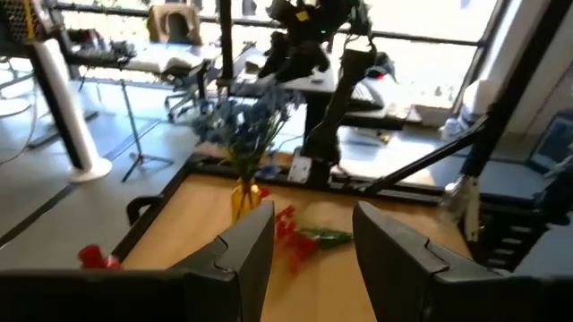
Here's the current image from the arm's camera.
(1) Which is nearer to the camera, would you say: the spot at pixel column 105, row 222 or the spot at pixel column 98, row 167?
Solution: spot at pixel column 105, row 222
(2) Would the spot at pixel column 158, row 173 be farther from the viewpoint than the spot at pixel column 379, row 21? True or false?
Solution: False.
(3) Say the depth of the spot at pixel column 181, row 19. (in centimeters)
Solution: 287
(4) Let me know the depth of the spot at pixel column 436, row 58. (in centimeters)
Solution: 316
(5) Depth to the spot at pixel column 86, row 104, please. (in centimeters)
Solution: 305
(6) I need the actual distance from the spot at pixel column 379, row 21 to the spot at pixel column 436, row 58, not the on-screen one. (in centimeters)
Solution: 76
(7) Distance from the spot at pixel column 181, row 19 to the spot at pixel column 158, row 173 (centimeters)?
Solution: 168
